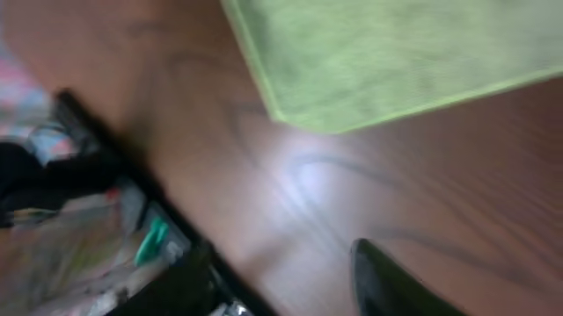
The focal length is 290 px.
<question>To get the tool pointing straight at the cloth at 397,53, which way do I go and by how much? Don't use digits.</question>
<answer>right nine centimetres / up five centimetres</answer>
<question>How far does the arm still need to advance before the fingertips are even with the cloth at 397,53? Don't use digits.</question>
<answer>sixteen centimetres</answer>
